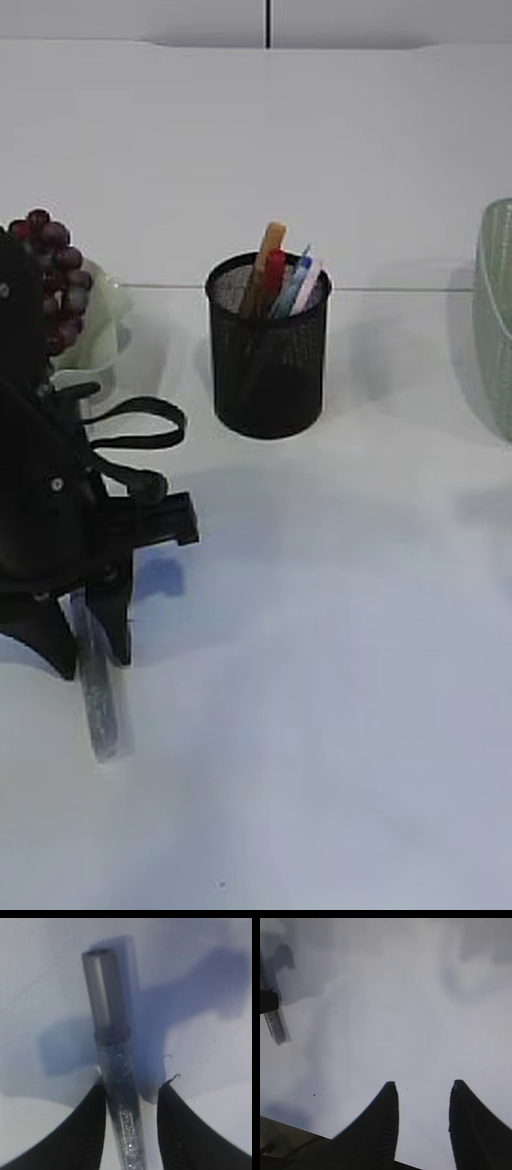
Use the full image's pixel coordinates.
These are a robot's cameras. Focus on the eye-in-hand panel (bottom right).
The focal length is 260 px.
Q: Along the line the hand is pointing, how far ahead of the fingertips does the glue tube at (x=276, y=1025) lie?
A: 22.9 centimetres or so.
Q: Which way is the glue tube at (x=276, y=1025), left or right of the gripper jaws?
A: The glue tube at (x=276, y=1025)? left.
